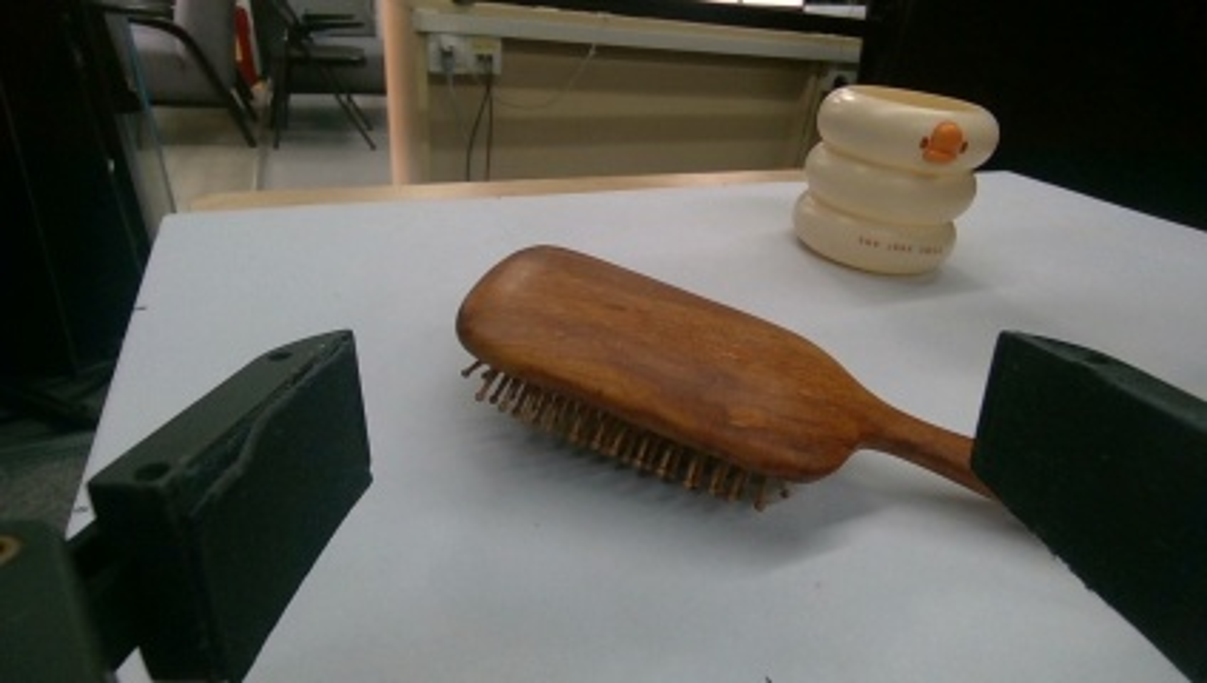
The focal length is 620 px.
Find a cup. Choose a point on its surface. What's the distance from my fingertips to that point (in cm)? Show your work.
Where the fingertips would meet: pixel (658, 352), depth ≈ 11.2 cm
Cup: pixel (895, 177), depth ≈ 35.4 cm
Ahead = object depth − fingertip depth = 35.4 − 11.2 = 24.2 cm
Right of the fingertips ≈ 15.8 cm
Down from the fingertips ≈ -9.6 cm
Total distance = √(ahead² + right² + down²) = √(24.2² + 15.8² + (-9.6)²) = 30.5 cm
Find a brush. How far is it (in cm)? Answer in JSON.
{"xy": [656, 377], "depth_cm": 18.2}
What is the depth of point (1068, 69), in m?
1.092
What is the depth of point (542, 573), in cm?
17.0
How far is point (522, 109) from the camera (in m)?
1.569
